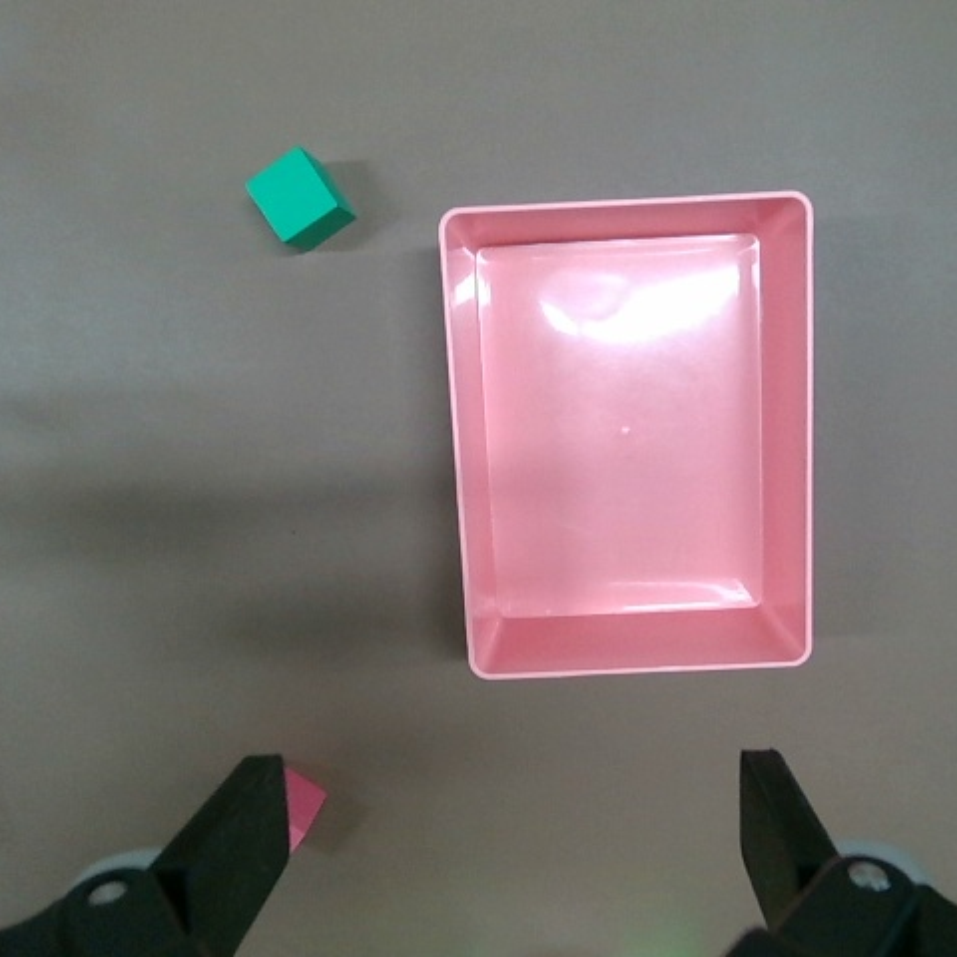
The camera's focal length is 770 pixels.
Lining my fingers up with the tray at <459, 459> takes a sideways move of 5.8 cm left.
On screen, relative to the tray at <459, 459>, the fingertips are lower.
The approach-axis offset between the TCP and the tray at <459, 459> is 37.4 cm.
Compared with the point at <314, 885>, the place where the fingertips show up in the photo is higher.
